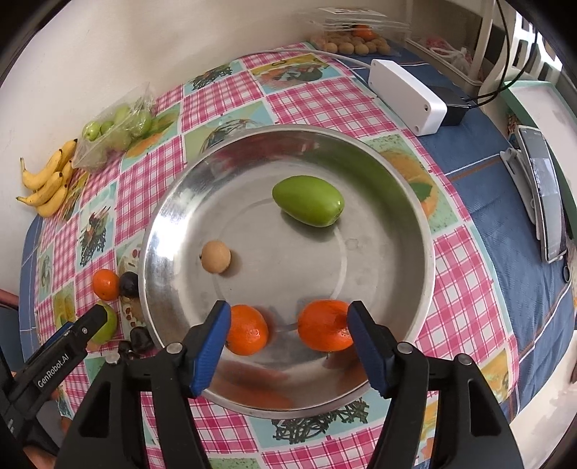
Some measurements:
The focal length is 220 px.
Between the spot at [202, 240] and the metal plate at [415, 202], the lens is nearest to the metal plate at [415, 202].
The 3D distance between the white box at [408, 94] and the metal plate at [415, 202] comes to 0.15 m.
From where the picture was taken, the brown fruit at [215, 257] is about 0.17 m away.
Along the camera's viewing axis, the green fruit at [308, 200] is 0.16 m out.
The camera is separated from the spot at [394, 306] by 0.14 m.
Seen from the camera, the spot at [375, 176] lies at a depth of 0.16 m.
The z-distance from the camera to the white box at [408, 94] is 0.17 m.
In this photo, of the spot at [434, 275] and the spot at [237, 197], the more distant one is the spot at [237, 197].
